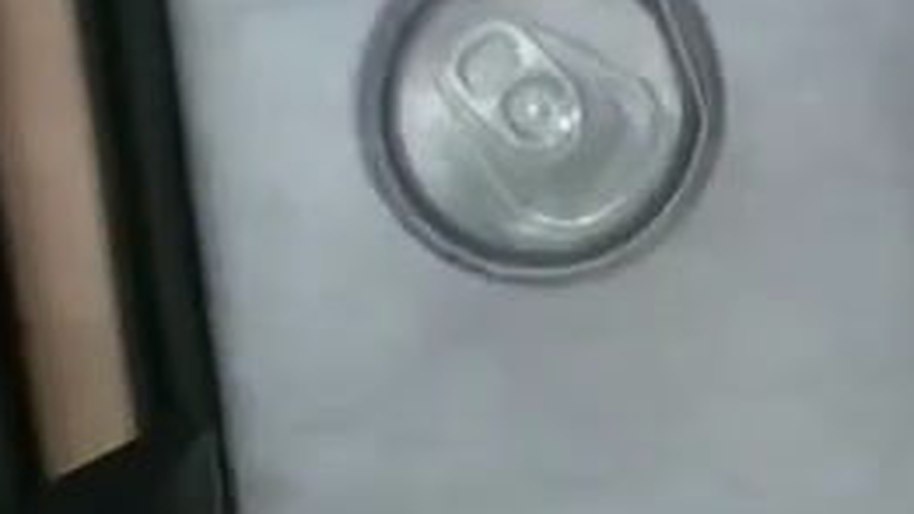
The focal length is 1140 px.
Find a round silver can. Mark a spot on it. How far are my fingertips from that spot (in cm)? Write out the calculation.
Where the fingertips would meet: at (602, 468), depth ≈ 11.0 cm
Round silver can: at (537, 64), depth ≈ 30.1 cm
Ahead = object depth - fingertip depth = 30.1 - 11.0 = 19.1 cm
Right of the fingertips ≈ 0.1 cm
Down from the fingertips ≈ -7.4 cm
Distance = sqrt(ahead^2 + right^2 + down^2) = sqrt(19.1^2 + 0.1^2 + (-7.4)^2) = 20.5 cm
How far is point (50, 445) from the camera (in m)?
0.319
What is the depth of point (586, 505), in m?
0.322
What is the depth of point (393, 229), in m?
0.311
